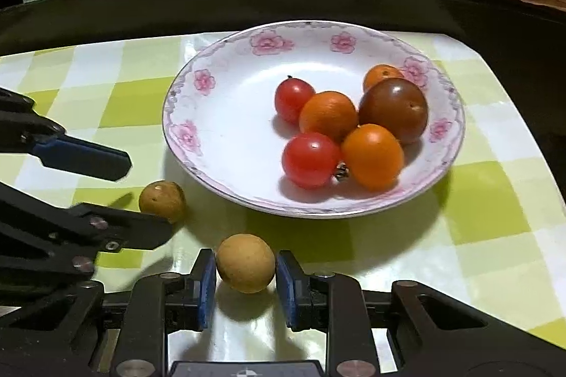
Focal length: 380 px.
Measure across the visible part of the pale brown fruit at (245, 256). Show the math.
Actual span ≈ 2.3 cm
Edge pixels: (245, 233), (245, 293)
Span in the image = 293 − 233 = 60 px
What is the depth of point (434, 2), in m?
0.286
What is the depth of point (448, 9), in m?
0.288
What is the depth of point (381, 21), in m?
0.307
